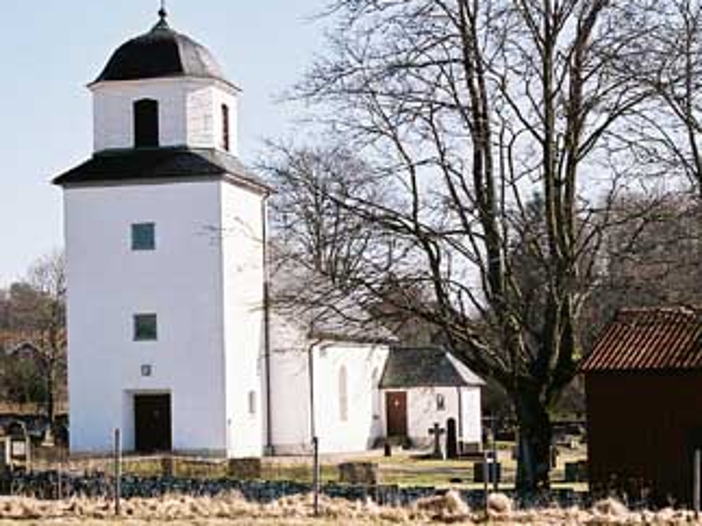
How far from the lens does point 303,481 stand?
34564mm

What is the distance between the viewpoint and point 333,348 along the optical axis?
55394 mm

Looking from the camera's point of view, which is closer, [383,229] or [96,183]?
[383,229]

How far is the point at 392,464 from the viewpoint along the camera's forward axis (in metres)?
51.1

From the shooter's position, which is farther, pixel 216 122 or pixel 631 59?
pixel 216 122

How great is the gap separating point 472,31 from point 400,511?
1298cm

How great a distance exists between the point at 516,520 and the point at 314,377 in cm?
2859

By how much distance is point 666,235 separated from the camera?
33.3 meters

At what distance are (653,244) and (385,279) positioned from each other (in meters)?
5.57

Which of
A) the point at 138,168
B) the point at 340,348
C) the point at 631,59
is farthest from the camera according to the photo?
the point at 340,348

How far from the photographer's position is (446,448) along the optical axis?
5813cm

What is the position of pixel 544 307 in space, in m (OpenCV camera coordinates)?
(4.31, 0.99, 35.80)

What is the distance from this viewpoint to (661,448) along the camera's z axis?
3238 centimetres

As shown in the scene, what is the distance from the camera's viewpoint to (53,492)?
32.7m

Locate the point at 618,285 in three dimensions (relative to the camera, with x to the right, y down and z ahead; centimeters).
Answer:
(557, 47, 3342)

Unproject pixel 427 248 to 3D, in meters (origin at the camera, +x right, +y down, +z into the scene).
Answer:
(1.61, -0.30, 34.18)

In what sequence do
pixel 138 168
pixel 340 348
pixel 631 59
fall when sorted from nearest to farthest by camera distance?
1. pixel 631 59
2. pixel 138 168
3. pixel 340 348

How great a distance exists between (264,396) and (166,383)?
4656 millimetres

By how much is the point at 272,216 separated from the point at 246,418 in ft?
21.0

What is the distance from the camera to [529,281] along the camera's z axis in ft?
118

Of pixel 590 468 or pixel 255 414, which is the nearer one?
pixel 590 468

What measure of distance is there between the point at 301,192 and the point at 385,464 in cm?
1740

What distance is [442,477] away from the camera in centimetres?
4331
